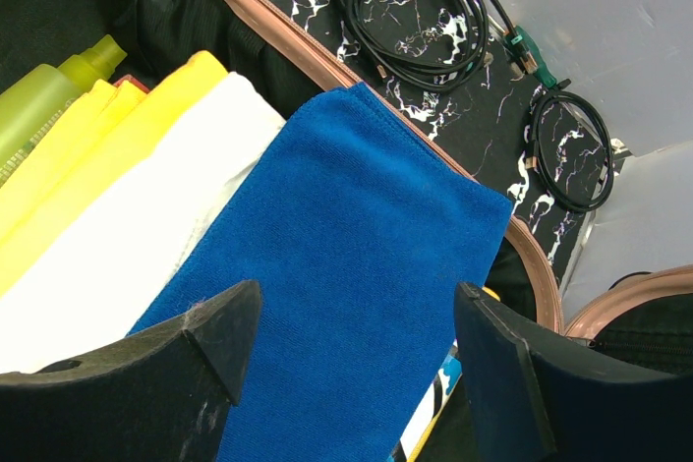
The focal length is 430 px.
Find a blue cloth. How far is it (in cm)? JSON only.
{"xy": [353, 223], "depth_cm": 24.0}
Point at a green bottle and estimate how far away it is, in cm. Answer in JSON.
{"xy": [0, 135], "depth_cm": 22.2}
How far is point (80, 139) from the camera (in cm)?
22.0
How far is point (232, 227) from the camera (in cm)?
21.4
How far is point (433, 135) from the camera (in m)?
0.42
